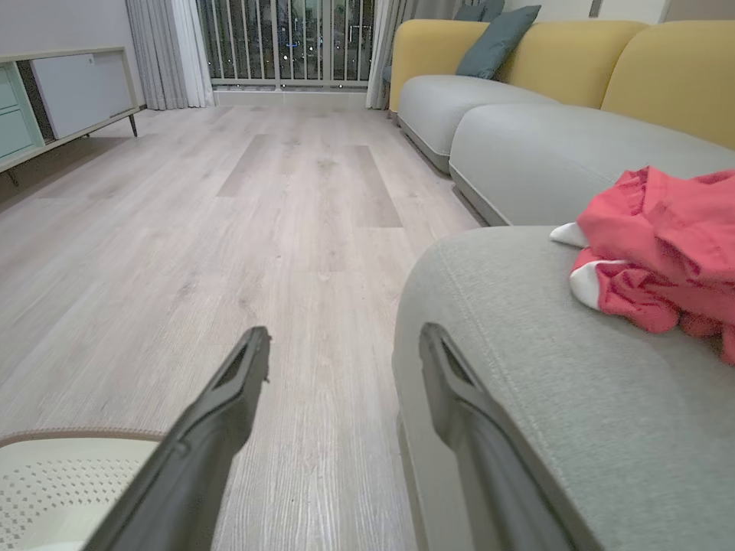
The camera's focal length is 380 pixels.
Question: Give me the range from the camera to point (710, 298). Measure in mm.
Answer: 277 mm

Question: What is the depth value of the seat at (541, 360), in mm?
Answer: 315 mm

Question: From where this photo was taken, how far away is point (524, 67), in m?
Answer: 2.259 m

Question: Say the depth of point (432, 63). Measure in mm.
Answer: 2807 mm

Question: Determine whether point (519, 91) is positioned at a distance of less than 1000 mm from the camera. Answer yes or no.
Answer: no

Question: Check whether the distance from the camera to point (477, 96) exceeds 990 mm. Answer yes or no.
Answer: yes

